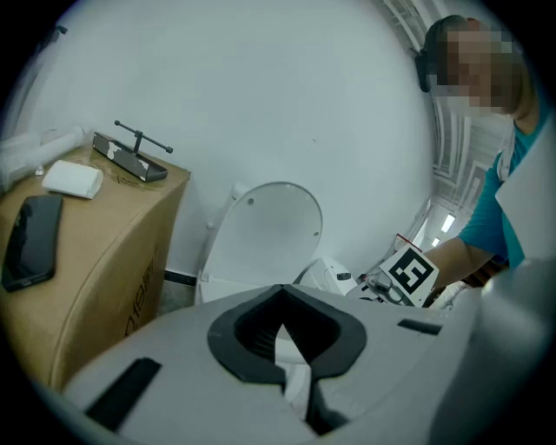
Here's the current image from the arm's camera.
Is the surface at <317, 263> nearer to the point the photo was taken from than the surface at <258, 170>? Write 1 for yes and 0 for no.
0

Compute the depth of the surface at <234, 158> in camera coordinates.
47.6 cm

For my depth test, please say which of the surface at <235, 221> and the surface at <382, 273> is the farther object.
The surface at <235, 221>

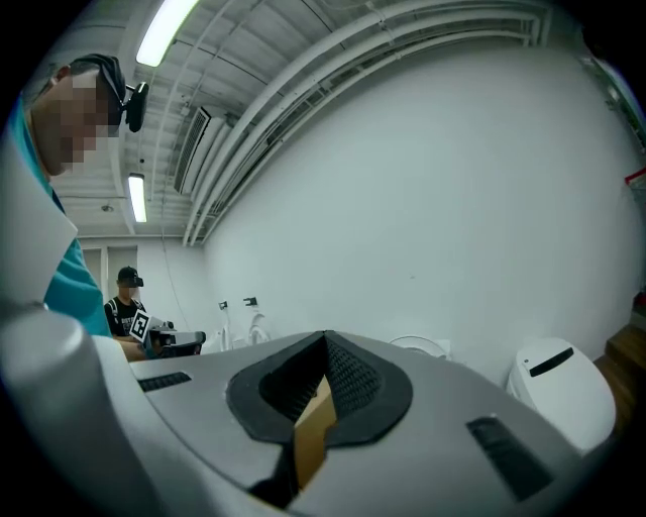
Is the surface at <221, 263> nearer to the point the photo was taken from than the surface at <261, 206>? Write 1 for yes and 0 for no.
0

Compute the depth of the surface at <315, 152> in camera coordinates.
114.6 cm

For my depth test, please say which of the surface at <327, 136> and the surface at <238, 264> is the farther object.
The surface at <238, 264>

